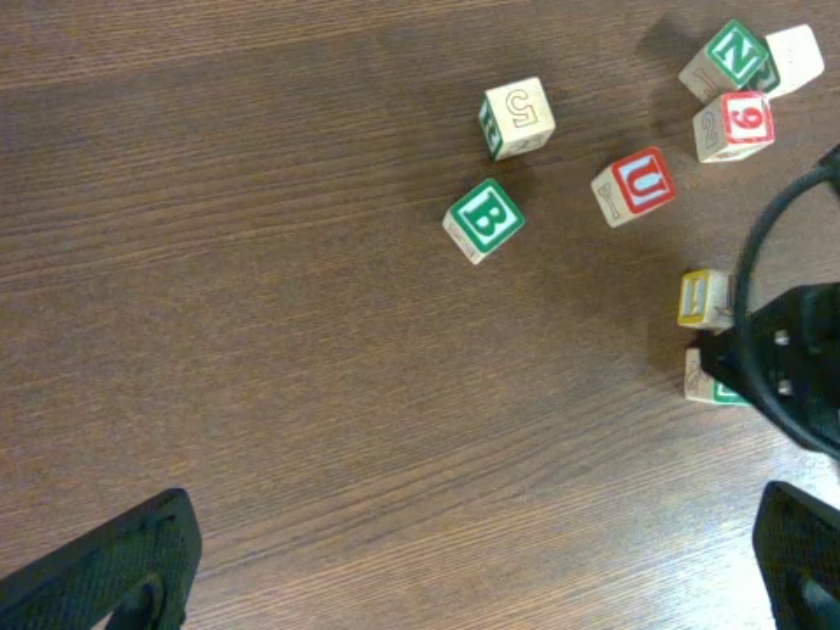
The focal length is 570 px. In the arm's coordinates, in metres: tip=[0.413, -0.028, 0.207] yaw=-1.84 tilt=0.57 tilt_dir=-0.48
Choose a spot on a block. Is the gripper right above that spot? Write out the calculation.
Block: at (517, 116)
Where the gripper would land: (426, 419)
Gap right in the image ≈ 0.043 m
Gap up in the image ≈ 0.159 m
Image right, in the arm's axes = (cos(yaw), sin(yaw)) = (cos(-1.84), sin(-1.84)) = (-0.266, -0.964)
Image up, in the arm's axes = (-sin(yaw), cos(yaw)) = (0.964, -0.266)
Move = gap right × image right + gap up × image up = 0.043 × (-0.266, -0.964) + 0.159 × (0.964, -0.266) = (0.142, -0.084) m
New position = tip + move = (0.413, -0.028) + (0.142, -0.084) = (0.555, -0.112) m
Distance to move = √(0.142² + (-0.084)²) = 0.165 m
Lined up (within 0.02 m)? 0.165 ≥ 0.02, so no
